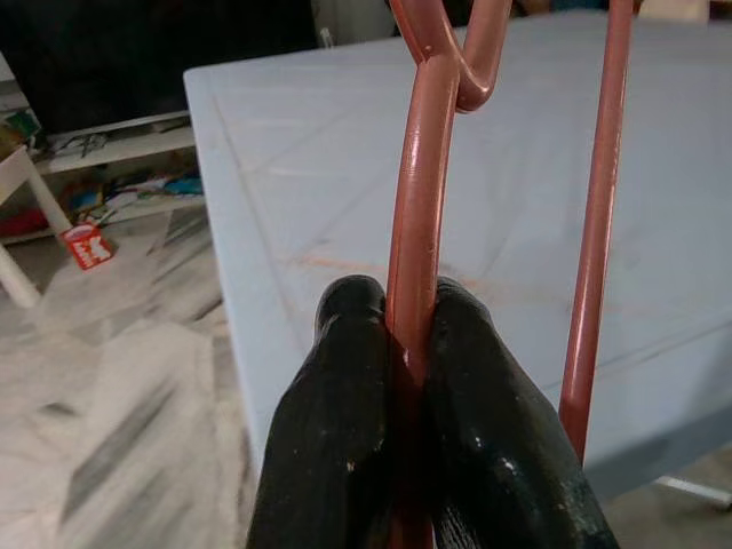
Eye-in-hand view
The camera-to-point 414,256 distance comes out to 3 inches.
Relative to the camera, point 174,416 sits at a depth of 43 inches.
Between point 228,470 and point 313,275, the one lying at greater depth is point 228,470.
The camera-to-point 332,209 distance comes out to 13 inches.
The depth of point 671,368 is 8 inches.
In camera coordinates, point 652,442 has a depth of 7 inches.
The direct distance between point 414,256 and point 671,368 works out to 7 inches.
